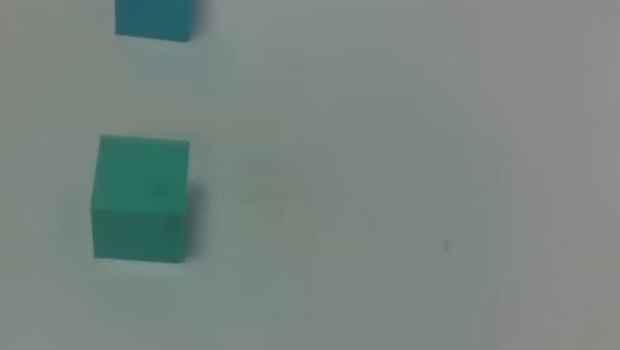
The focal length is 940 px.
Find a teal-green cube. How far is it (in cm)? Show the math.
Location: (143, 172)
Edges: (137, 260), (142, 139)
Apparent size = sqrt((142 - 137)^2 + (260 - 139)^2) = 121 px
Actual size: about 5.4 cm
Depth = focal length * actual size / apparent size = 940 * 5.4 / 121 = 42.0 cm
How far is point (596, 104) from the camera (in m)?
0.50
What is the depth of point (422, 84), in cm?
50.4
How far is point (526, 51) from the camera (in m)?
0.53
